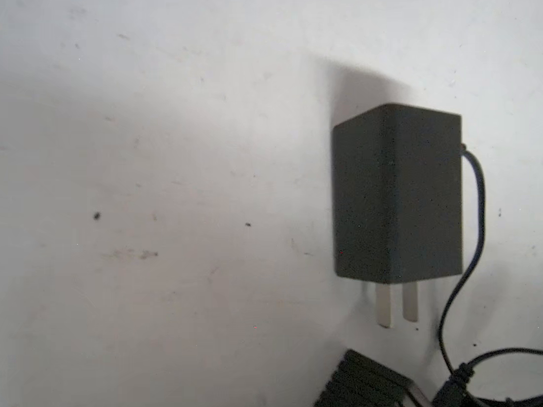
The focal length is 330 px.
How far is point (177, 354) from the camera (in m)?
0.09
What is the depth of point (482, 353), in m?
0.15
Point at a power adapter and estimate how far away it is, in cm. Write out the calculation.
Pixel: (397, 146)
Edge pixels: (333, 215), (461, 214)
Span in pixels = √((461 − 333)² + (215 − 214)²) = 128 px
True span ≈ 4.0 cm
Depth = focal length × true span / span in pixels = 330 × 4.0 / 128 = 10.3 cm
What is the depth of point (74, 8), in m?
0.08
